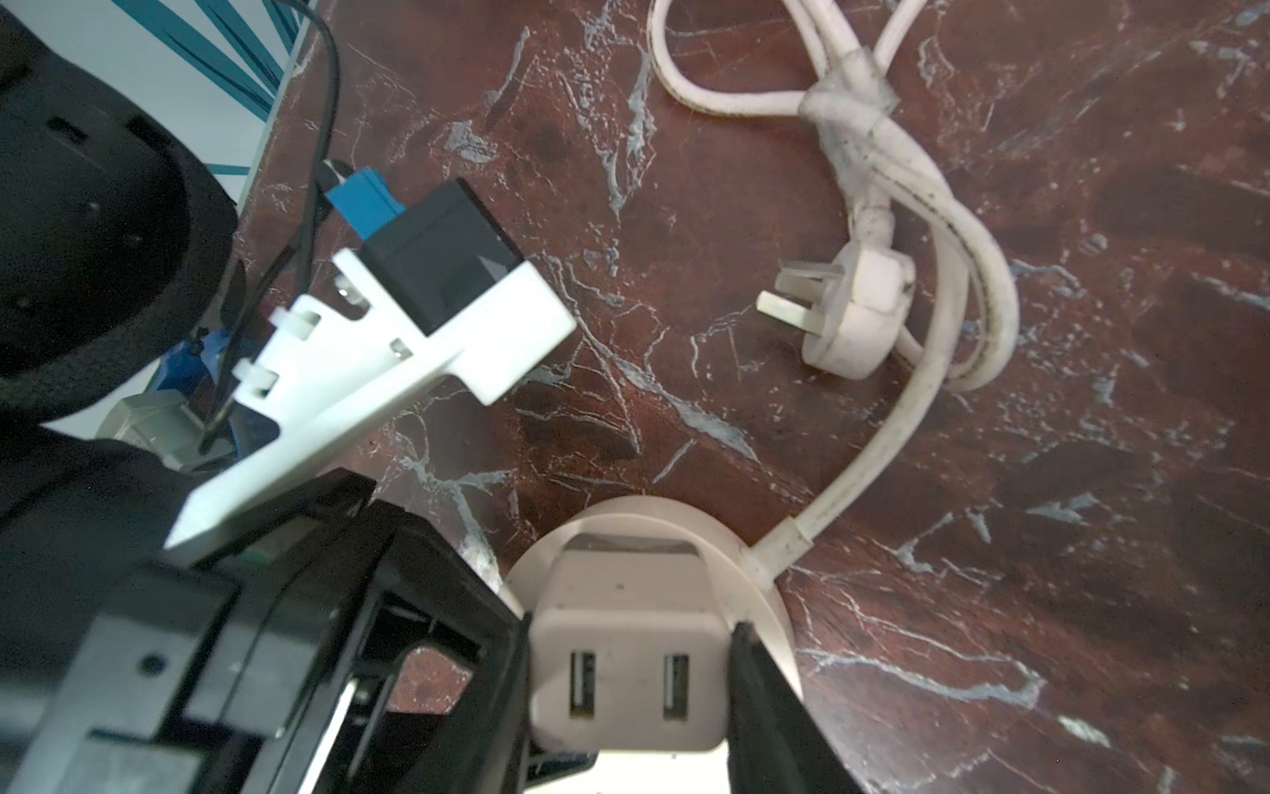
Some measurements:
[request] Determine whether the plug at pixel (857, 290) is narrower than 0.7 inches. True or false?
[reply] False
